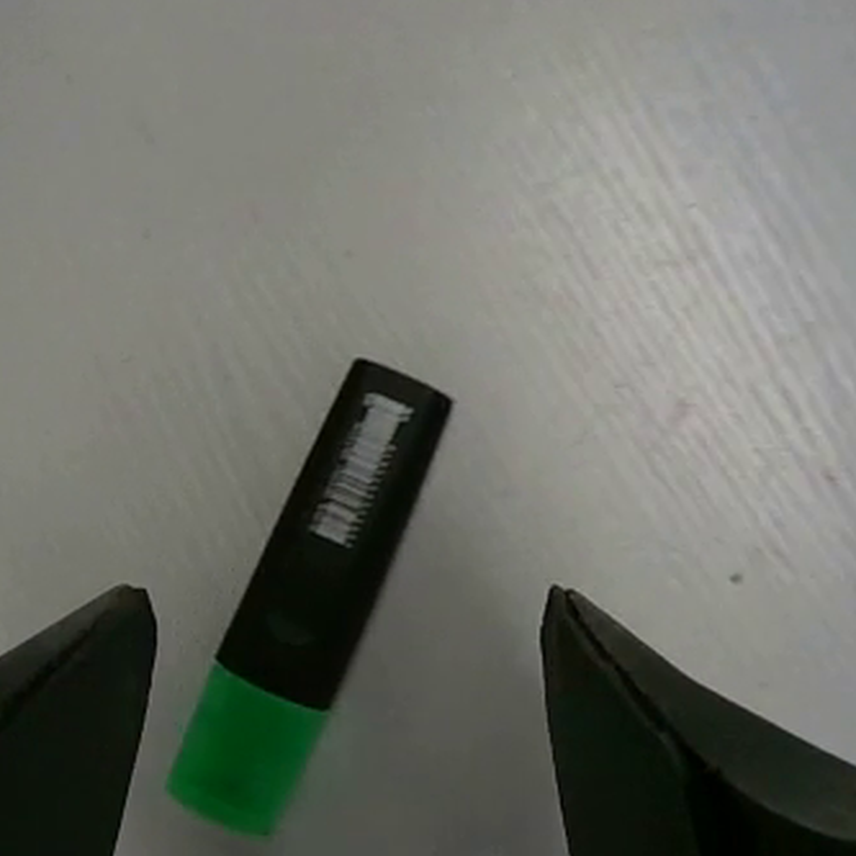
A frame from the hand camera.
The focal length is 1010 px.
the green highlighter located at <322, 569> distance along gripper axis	4.2 cm
